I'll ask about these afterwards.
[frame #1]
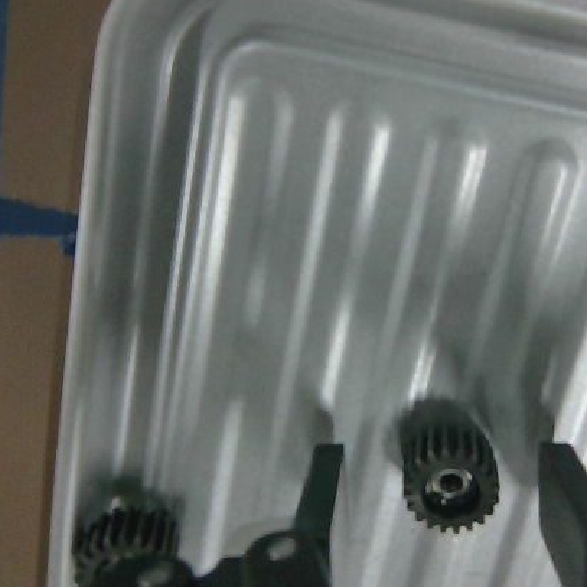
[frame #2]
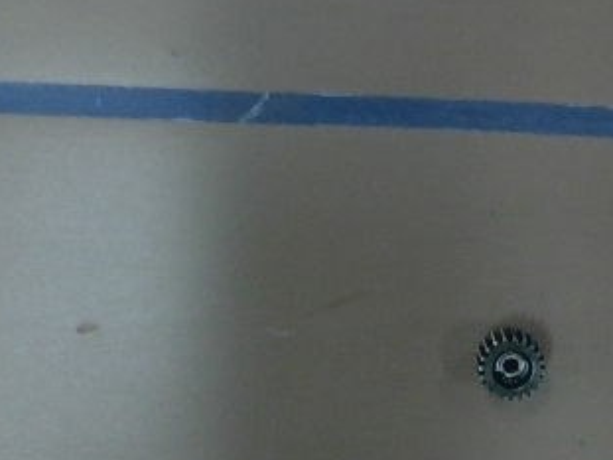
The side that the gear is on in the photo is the right.
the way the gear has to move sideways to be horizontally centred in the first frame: left.
